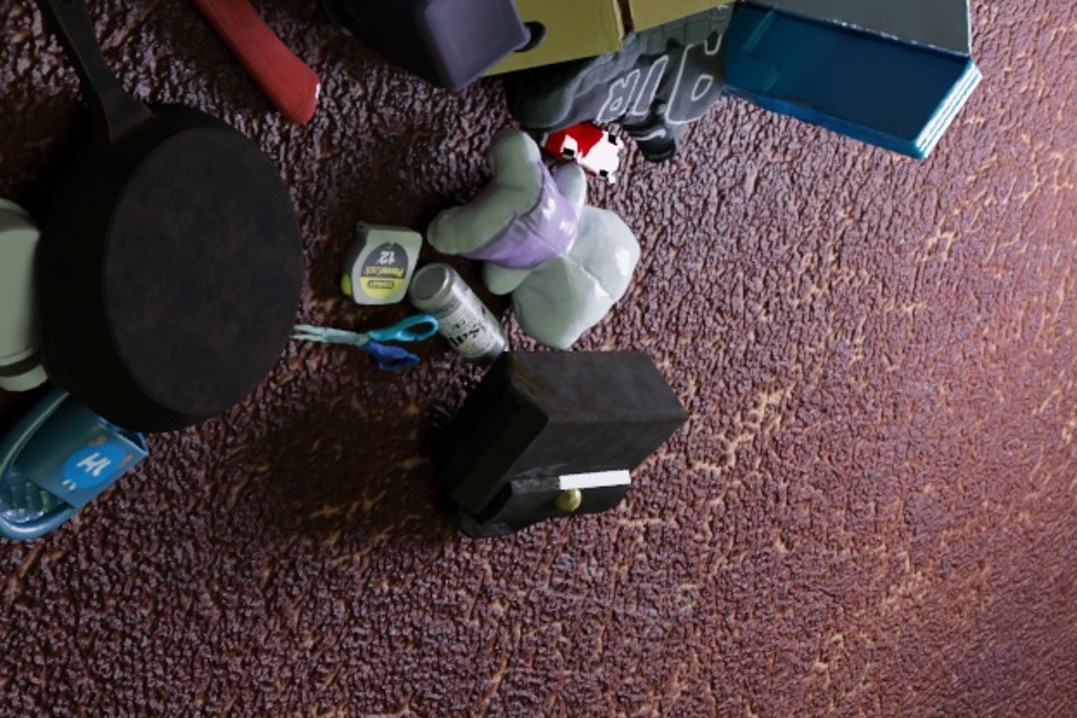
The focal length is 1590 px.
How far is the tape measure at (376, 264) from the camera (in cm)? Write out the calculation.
Endpoints: (342, 262), (418, 262)
True size ≈ 6.0 cm
Size in pixels = 418 - 342 = 76 px
Depth = focal length · true size / size in pixels = 1590 · 6.0 / 76 = 125.5 cm
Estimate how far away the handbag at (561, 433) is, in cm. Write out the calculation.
Endpoints: (447, 426), (681, 426)
True size ≈ 20.4 cm
Size in pixels = 681 - 447 = 234 px
Depth = focal length · true size / size in pixels = 1590 · 20.4 / 234 = 138.6 cm
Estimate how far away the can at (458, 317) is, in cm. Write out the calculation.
Endpoints: (417, 270), (498, 356)
True size ≈ 9.8 cm
Size in pixels = √((498 - 417)² + (356 - 270)²) = 118 px
Depth = focal length · true size / size in pixels = 1590 · 9.8 / 118 = 132.1 cm
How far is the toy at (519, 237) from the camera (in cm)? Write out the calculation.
Endpoints: (488, 157), (628, 288)
True size ≈ 15.9 cm
Size in pixels = √((628 - 488)² + (288 - 157)²) = 192 px
Depth = focal length · true size / size in pixels = 1590 · 15.9 / 192 = 131.7 cm
